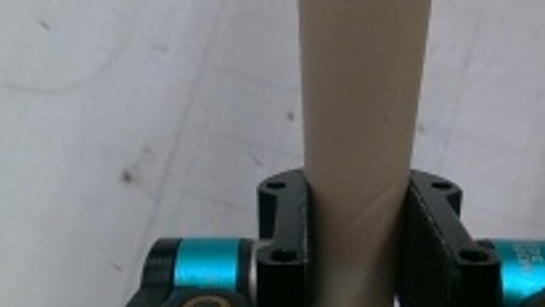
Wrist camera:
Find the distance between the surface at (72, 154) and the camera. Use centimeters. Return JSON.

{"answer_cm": 18.0}

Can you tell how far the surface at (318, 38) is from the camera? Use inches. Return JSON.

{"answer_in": 3.0}

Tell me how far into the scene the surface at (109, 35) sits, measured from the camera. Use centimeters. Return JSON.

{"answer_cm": 18.8}

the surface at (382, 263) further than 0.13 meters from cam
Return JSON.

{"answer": false}

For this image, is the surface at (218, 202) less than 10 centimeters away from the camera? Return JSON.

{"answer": false}

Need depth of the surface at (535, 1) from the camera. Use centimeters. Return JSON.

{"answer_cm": 17.8}

